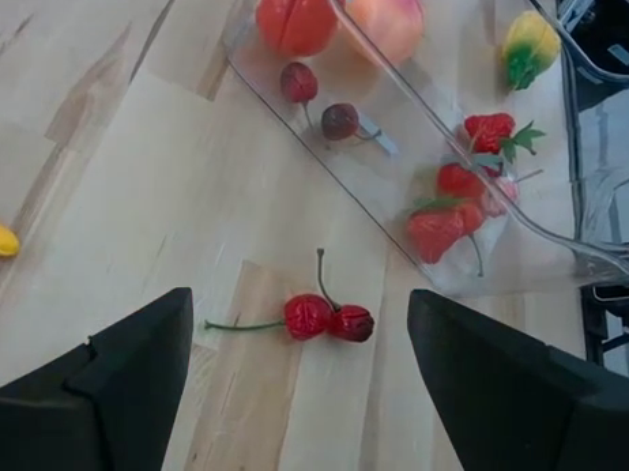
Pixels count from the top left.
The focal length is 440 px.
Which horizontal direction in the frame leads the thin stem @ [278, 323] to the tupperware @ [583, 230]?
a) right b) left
a)

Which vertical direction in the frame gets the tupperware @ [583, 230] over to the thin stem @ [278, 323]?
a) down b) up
a)

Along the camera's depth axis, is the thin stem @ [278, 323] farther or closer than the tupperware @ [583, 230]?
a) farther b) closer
b)

